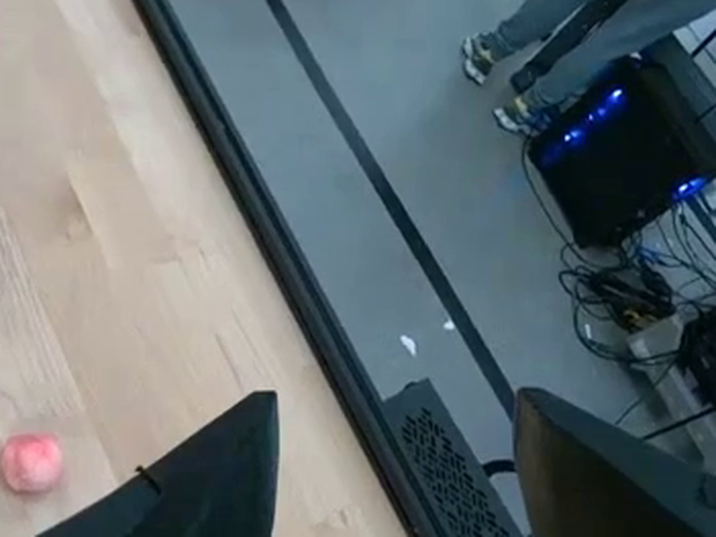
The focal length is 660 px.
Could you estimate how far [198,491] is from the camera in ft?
0.22

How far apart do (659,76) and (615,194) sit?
1.340ft

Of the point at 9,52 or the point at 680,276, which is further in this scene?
the point at 680,276

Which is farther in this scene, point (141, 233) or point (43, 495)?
point (141, 233)

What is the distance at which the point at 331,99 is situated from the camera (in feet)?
6.84

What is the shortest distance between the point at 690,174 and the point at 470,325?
93.8 centimetres

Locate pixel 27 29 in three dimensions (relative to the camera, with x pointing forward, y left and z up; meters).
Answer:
(0.476, 0.240, 0.173)

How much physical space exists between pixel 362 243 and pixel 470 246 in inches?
16.65

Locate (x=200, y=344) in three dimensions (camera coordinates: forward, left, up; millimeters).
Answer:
(417, 101, -49)

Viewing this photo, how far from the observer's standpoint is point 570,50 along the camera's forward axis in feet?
8.38

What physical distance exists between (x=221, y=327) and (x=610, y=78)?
228.8 centimetres

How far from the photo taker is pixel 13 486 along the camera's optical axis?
31.2 centimetres

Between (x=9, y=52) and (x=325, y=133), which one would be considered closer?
(x=9, y=52)

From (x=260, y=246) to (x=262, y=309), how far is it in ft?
0.17

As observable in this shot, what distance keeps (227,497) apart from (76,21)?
0.52 m

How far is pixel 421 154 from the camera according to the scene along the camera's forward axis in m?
2.19

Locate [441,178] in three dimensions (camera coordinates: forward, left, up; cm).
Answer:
(218.3, -26.9, 28.8)

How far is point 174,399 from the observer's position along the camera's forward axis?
0.39 metres

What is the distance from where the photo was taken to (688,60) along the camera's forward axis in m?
2.34

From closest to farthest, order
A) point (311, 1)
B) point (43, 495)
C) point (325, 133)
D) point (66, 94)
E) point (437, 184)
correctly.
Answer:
point (43, 495) < point (66, 94) < point (325, 133) < point (437, 184) < point (311, 1)

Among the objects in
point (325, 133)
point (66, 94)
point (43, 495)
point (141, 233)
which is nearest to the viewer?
point (43, 495)

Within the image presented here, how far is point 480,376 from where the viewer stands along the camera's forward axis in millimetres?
1787

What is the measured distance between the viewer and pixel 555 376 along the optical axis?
6.411 ft
